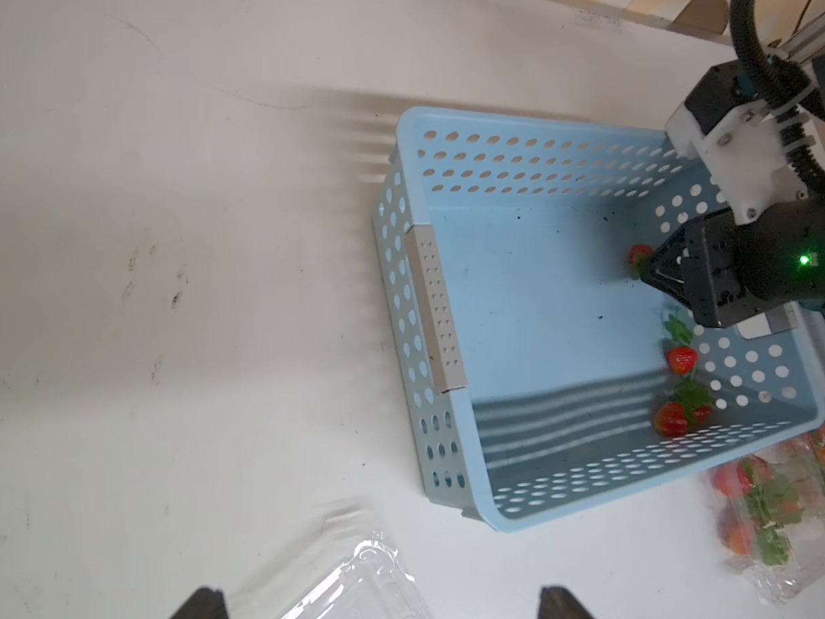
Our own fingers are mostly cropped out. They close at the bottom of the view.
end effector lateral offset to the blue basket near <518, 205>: 10.8 cm to the right
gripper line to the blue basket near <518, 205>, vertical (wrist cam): 2.1 cm up
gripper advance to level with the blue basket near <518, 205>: 31.2 cm
